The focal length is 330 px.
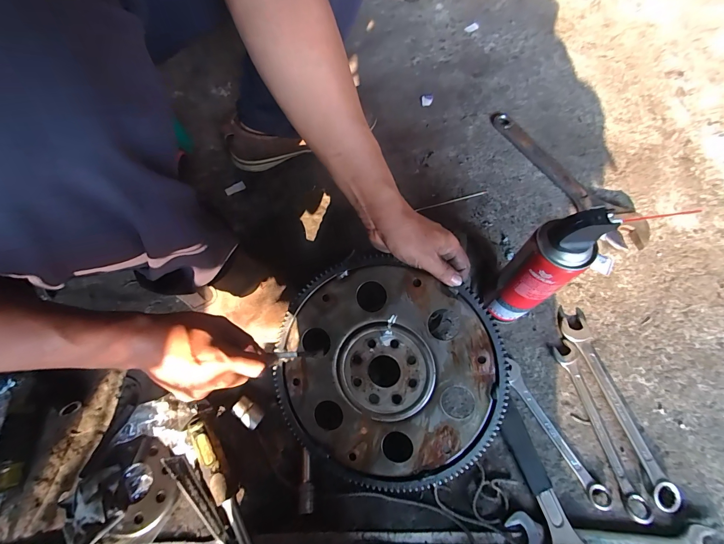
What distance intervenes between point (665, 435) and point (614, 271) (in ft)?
0.810

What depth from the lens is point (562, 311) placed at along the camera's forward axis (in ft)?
1.702

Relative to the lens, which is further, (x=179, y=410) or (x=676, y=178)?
(x=676, y=178)

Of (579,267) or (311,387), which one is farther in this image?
(311,387)

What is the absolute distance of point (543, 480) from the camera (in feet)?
1.353

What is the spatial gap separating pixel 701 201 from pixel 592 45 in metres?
0.463

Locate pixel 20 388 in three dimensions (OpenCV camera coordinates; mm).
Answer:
(-471, 161, 450)

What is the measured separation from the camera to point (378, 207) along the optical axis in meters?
0.355

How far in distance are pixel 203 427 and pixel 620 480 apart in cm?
54.0

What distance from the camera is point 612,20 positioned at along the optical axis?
83.4 centimetres

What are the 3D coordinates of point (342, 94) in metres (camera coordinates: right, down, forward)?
(-0.019, -0.176, 0.325)

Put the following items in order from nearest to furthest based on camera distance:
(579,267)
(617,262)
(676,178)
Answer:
(579,267), (617,262), (676,178)

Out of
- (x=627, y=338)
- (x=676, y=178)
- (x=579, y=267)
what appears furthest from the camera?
(x=676, y=178)

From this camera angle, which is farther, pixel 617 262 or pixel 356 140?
pixel 617 262

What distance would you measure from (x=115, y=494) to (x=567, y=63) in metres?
1.135

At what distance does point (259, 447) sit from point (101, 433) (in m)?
0.212

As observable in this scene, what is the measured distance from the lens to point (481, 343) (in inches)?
15.89

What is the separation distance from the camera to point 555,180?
0.621 m

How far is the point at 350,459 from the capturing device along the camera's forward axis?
42.9 centimetres

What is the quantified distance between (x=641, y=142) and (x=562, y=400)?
55.6 cm

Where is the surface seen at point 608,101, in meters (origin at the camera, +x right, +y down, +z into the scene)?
(0.541, -0.374, 0.715)

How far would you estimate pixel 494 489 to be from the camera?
1.376 ft

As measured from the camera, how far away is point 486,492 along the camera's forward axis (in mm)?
420
